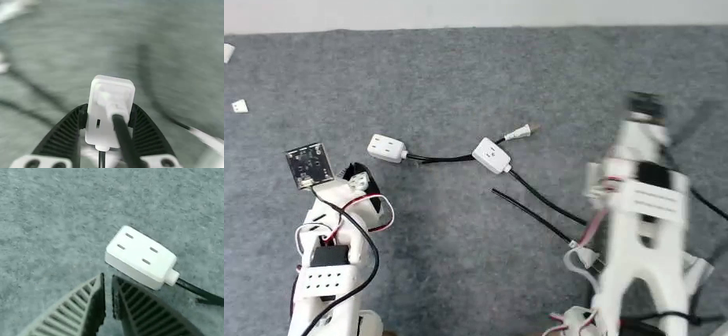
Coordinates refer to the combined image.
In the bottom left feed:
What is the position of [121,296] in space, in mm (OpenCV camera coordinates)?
(4, 18, 115)

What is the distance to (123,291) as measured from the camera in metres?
0.120

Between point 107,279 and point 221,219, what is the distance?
0.445 ft

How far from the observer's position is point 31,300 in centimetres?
20.0

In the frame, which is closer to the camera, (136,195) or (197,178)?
(136,195)

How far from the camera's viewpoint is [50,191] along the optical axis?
253 mm

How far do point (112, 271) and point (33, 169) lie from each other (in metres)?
0.123

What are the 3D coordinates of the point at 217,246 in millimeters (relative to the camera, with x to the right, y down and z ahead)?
(97, -5, 253)

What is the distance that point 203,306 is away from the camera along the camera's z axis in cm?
21.8

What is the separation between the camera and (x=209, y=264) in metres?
0.241

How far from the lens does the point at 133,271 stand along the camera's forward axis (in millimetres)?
211

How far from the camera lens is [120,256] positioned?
0.681 ft

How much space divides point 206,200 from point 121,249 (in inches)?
5.01

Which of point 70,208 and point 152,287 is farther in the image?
point 70,208

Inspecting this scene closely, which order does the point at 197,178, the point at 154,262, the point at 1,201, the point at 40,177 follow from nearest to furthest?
the point at 154,262, the point at 1,201, the point at 40,177, the point at 197,178

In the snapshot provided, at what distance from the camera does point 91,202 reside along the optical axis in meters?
0.255

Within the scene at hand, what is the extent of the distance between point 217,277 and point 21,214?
17.0cm

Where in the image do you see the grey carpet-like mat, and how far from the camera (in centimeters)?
(30, 176), 25.8 centimeters
